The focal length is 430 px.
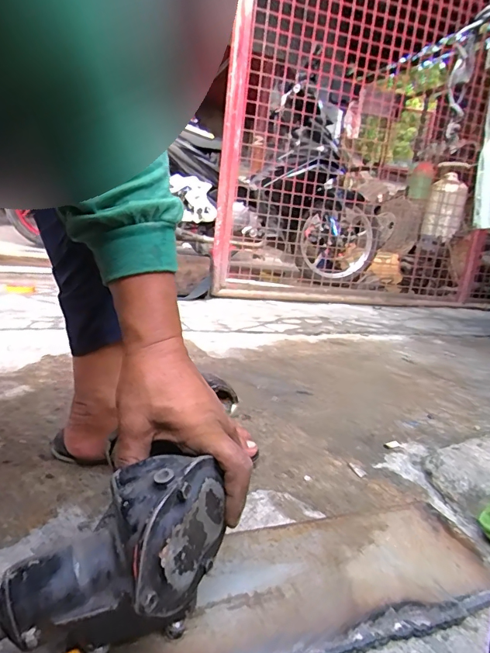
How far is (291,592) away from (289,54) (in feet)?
5.88

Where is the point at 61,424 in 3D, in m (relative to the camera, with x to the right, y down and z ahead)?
(-0.260, 0.139, 0.606)

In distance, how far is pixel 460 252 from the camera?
2.48 meters

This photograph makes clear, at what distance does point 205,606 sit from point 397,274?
2.63 meters

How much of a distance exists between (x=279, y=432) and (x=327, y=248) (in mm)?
1700

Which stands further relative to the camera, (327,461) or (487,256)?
(487,256)

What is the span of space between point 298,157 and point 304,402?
51.84 inches

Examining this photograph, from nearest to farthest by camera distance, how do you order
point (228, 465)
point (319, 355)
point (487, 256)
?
point (228, 465), point (319, 355), point (487, 256)

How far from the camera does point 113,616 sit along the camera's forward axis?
281 mm

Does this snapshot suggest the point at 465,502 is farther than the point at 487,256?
No

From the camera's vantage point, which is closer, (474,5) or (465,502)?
(465,502)

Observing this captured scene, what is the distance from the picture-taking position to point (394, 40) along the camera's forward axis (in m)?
1.73

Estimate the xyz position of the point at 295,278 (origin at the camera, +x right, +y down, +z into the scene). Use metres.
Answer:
(0.239, -0.228, 2.081)

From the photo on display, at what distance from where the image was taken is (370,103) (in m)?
1.79

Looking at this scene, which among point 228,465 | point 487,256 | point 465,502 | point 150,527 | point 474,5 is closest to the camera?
point 150,527

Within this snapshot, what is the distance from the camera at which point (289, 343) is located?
3.906 ft

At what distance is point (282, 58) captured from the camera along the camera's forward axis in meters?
1.65

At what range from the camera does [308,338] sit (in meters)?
1.27

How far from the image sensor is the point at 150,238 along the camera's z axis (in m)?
0.34

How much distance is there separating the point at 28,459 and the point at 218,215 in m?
1.38

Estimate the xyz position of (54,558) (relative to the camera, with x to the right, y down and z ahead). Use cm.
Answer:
(-11.5, 14.0, 25.7)

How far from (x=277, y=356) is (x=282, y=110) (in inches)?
46.70

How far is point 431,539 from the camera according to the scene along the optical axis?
1.472 feet
